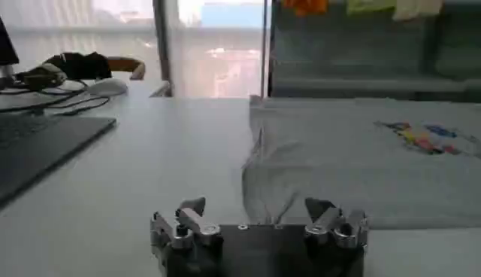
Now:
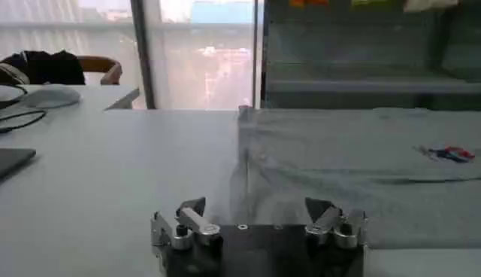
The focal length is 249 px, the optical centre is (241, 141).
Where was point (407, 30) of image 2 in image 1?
[402, 33]
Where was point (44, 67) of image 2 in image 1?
[79, 66]
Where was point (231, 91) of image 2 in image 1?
[241, 89]
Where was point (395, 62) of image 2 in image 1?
[391, 63]
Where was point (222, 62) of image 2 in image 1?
[232, 63]
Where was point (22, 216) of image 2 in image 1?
[122, 151]
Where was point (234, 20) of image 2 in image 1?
[244, 25]
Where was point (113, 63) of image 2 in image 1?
[138, 63]
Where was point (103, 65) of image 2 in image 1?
[128, 65]
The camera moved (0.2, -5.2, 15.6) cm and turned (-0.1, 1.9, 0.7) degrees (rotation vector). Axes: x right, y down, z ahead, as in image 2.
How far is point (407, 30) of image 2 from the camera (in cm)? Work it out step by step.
Match in image 1: (402, 33)
Lens distortion: small
Corrected for the turn = (402, 33) rotated by (0.1, -1.9, -0.7) degrees = (389, 33)
Parallax in x = 389 - 407 = -18 px
Pixels from centre = 389 - 241 = 148 px
Depth = (focal length * move right - pixels from centre * move ahead) / parallax = (249 * 0.2 - 148 * 15.6) / (-18) = (49.8 - 2308.8) / (-18) = -2259 / (-18) = 125.5 cm
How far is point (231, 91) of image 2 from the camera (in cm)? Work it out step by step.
Match in image 1: (241, 89)
Lens distortion: small
Corrected for the turn = (241, 89) rotated by (0.1, -1.9, -0.7) degrees = (232, 89)
Parallax in y = 89 - 91 = -2 px, too small to triangulate
Estimated depth ~ 161.5 cm
